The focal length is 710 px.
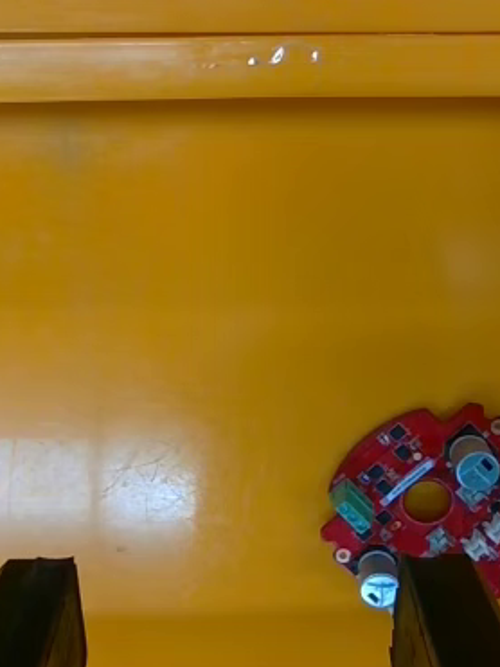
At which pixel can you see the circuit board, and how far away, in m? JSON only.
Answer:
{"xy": [439, 524], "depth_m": 0.296}

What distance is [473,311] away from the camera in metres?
0.268

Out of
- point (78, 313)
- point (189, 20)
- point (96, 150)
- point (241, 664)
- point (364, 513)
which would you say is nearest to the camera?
point (189, 20)

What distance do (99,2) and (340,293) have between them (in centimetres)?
13.9

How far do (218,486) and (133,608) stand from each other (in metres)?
0.073

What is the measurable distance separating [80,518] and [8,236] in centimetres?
12.3

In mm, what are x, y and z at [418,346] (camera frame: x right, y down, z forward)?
(64, 4, 273)

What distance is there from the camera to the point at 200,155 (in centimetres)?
23.8

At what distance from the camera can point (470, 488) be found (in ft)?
0.902

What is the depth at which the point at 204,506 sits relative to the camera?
0.300 metres

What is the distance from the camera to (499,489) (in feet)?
0.952

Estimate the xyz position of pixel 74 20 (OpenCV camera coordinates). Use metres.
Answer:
(-0.042, -0.075, 0.162)

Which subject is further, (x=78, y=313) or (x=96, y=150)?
(x=78, y=313)

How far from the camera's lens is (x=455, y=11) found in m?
0.164

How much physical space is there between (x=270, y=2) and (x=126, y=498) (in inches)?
8.12

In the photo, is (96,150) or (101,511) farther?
(101,511)

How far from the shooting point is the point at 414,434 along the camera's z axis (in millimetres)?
285

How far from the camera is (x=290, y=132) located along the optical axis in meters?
0.236
